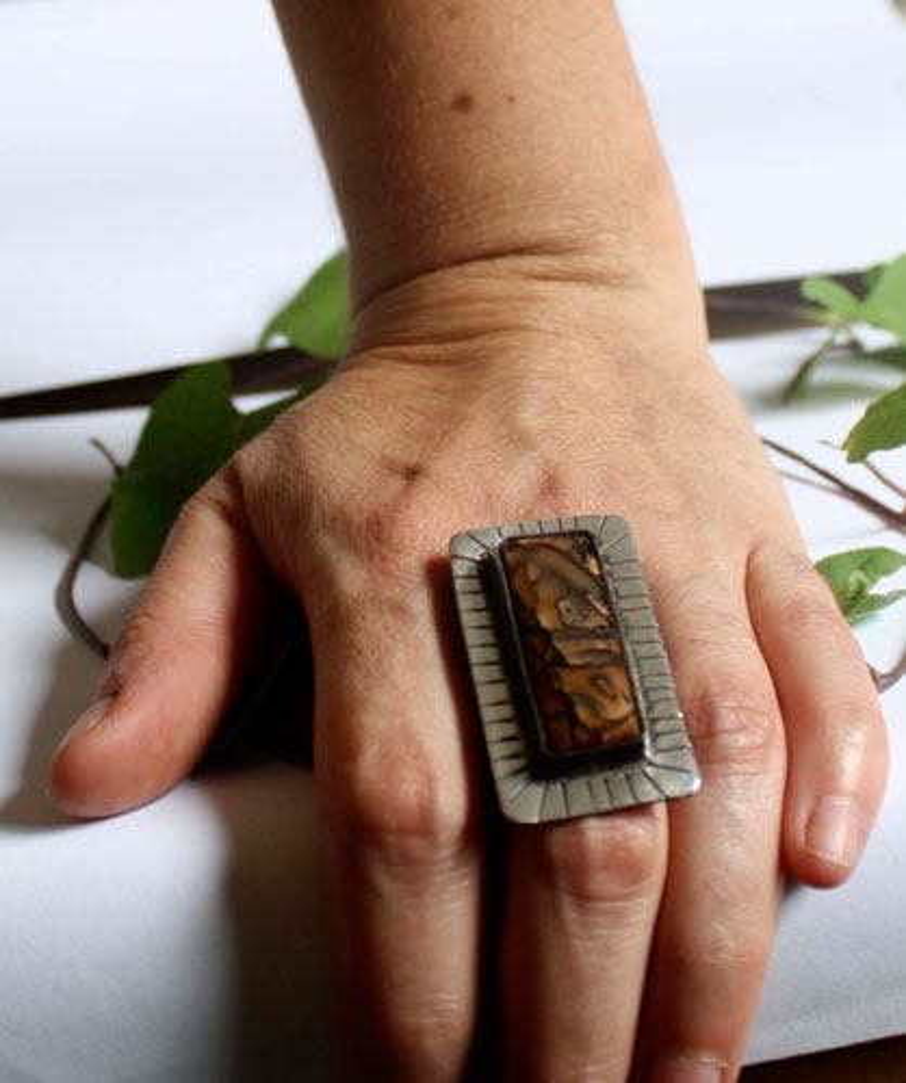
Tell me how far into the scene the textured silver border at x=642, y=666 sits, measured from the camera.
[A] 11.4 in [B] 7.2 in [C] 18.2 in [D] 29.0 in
[A]

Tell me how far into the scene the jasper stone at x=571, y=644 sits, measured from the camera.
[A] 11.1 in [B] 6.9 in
[A]

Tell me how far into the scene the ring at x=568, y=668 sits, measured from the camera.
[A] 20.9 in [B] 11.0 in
[B]

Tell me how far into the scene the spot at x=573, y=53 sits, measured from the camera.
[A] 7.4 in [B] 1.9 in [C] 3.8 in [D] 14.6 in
[D]

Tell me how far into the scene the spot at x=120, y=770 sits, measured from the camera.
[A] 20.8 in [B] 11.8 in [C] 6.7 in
[B]

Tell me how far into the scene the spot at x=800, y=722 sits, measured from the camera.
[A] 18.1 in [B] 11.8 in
[B]

